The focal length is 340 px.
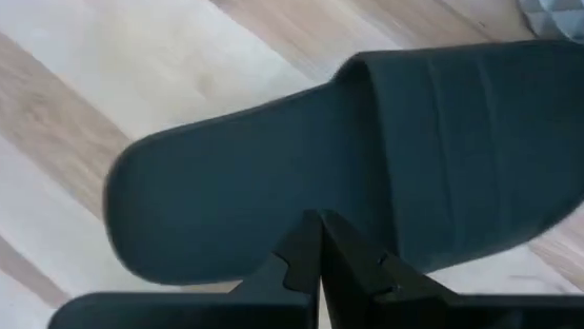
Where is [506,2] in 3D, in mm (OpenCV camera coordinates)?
(116, -88, 185)

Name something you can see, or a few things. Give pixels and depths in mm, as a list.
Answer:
- footbed [263, 209]: 158 mm
- strap [475, 130]: 127 mm

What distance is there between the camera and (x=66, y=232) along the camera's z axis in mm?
190

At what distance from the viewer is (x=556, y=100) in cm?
14.8

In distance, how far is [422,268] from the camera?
128 mm

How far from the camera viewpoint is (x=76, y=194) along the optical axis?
0.191 metres

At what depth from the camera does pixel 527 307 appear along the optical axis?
0.116ft

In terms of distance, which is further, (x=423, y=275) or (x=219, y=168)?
(x=219, y=168)

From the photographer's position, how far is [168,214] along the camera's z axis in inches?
6.23

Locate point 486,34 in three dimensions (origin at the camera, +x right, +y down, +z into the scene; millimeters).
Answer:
(105, -70, 184)

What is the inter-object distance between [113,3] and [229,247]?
0.156m

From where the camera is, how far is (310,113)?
0.158m

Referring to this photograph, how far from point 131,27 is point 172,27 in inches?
0.96

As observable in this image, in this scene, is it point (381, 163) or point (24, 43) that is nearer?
point (381, 163)

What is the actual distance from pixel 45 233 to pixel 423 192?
20.2 centimetres

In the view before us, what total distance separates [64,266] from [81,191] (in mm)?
43

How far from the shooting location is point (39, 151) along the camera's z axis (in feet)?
0.632

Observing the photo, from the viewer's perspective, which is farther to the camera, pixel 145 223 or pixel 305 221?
pixel 145 223
